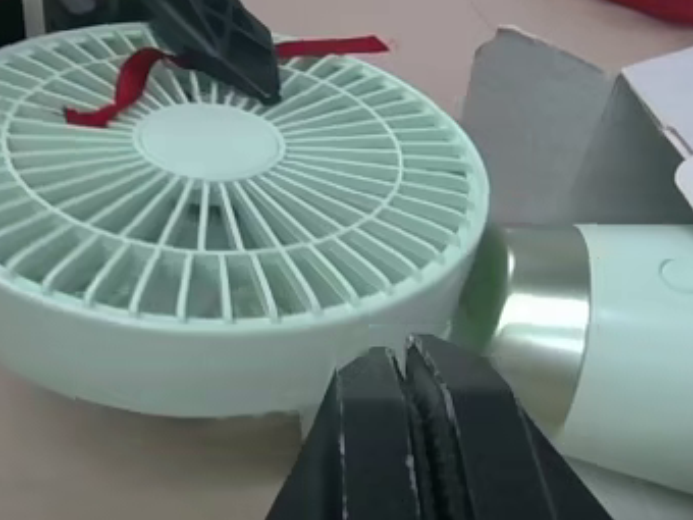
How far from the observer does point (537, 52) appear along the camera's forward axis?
0.296m

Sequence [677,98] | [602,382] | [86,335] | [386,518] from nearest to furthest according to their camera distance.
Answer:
[386,518], [86,335], [602,382], [677,98]

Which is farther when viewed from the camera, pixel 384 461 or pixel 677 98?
pixel 677 98

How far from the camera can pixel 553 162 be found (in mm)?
305

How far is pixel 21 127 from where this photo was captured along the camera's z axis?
20.7cm

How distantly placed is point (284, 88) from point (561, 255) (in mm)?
94

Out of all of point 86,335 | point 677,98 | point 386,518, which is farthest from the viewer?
point 677,98

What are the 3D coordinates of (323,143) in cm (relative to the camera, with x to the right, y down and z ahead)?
(-0.6, -3.2, 22.2)

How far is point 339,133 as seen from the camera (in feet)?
0.747

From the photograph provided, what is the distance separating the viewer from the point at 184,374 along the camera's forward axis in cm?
16.3

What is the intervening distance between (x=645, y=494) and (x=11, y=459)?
18.3 cm

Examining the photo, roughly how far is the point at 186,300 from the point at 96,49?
112 millimetres

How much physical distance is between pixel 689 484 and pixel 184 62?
0.620 feet

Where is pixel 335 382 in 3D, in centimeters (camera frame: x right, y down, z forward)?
(-0.1, 1.2, 8.2)

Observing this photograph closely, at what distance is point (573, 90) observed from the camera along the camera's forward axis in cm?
29.1

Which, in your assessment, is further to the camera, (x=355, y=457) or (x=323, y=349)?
(x=323, y=349)

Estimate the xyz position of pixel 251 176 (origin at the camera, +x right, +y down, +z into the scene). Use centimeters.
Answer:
(-2.4, -2.1, 20.4)

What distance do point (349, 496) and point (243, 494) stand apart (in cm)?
16.6

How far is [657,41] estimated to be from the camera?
51.2cm

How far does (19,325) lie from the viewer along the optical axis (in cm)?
16.3

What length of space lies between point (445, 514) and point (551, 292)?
15.0 centimetres

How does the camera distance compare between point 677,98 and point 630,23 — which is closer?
point 677,98

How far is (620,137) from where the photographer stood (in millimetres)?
284
